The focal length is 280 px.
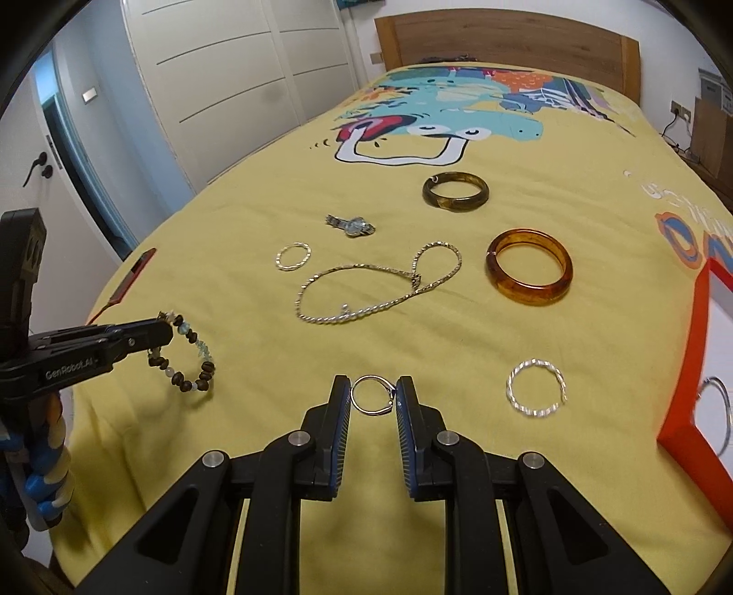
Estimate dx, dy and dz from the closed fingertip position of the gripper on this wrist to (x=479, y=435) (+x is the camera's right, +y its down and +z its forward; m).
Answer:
(0.060, 0.034, 0.013)

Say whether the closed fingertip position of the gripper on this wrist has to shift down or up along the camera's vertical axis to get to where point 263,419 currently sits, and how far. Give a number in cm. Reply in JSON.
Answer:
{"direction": "down", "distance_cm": 4.1}

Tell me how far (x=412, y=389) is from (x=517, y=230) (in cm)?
18.9

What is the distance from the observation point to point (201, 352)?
0.750 feet

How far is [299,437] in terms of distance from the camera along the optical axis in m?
0.077

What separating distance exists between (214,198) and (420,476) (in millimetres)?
669

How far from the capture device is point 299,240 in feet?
0.995

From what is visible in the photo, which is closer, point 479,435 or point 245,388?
point 479,435

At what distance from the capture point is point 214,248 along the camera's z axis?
1.166 feet

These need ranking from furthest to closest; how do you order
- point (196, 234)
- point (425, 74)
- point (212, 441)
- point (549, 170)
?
point (425, 74) → point (196, 234) → point (549, 170) → point (212, 441)

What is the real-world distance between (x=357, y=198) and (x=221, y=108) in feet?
3.444

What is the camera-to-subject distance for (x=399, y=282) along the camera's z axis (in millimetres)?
230

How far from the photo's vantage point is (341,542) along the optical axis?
119 millimetres

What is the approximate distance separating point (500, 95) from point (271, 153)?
0.784m

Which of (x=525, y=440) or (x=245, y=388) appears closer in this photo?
(x=525, y=440)

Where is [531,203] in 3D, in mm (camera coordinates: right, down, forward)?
(169, -116, 251)

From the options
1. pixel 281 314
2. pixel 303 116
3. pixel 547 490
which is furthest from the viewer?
pixel 303 116

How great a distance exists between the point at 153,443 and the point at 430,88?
1.290 m

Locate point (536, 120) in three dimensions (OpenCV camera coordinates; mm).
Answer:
(387, -455, 470)

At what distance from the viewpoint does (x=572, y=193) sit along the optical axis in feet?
0.811

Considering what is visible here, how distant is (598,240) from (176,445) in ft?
1.397

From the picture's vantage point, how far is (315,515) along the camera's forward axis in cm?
13.2

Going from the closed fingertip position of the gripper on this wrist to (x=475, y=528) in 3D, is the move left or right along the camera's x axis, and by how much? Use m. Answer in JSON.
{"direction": "right", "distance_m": 0.021}

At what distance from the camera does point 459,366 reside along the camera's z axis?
17.3 centimetres

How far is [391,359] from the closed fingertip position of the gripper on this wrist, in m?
0.061

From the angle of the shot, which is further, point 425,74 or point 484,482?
point 425,74

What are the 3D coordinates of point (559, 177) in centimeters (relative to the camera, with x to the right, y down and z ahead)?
(24.0, -17.3, 27.4)
